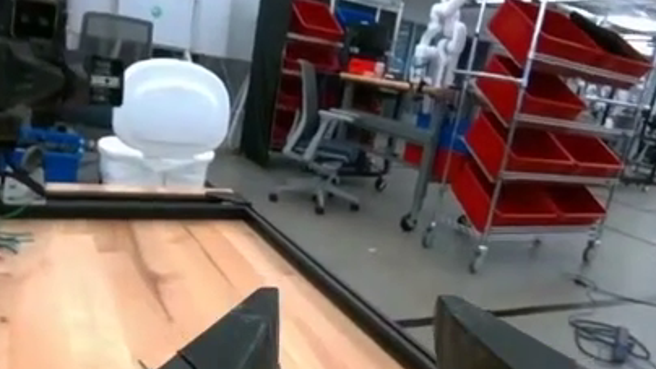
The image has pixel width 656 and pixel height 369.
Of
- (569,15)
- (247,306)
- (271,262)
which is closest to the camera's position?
(247,306)

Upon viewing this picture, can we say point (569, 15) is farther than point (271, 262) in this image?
Yes

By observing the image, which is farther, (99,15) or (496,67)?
(99,15)

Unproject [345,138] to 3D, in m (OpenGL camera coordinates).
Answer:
(0.123, 0.336, -4.011)

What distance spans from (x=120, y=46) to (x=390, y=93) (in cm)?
201.0

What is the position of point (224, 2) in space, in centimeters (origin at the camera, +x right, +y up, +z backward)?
(-97.5, 169.8, -501.7)

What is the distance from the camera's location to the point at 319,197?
3.79 metres

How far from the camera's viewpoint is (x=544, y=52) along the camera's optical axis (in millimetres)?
2938

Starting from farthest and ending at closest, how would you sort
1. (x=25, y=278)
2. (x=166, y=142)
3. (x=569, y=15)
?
(x=569, y=15), (x=166, y=142), (x=25, y=278)

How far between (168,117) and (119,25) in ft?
7.20

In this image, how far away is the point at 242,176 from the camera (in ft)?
14.20

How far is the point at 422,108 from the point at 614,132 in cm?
126.6

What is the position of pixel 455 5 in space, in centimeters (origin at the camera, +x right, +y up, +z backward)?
(79.9, 112.1, -342.4)

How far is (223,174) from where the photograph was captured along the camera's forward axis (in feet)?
14.04

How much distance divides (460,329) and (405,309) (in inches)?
95.19

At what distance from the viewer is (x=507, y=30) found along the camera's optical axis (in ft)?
9.92

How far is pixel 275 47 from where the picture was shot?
4.78 m

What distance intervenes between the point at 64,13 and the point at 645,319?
313.7 centimetres

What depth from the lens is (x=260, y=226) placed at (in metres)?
0.77

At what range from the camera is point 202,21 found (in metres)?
4.90

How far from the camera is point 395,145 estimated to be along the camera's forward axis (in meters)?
4.20

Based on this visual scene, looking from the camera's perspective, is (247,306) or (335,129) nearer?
(247,306)

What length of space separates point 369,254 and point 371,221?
700 millimetres
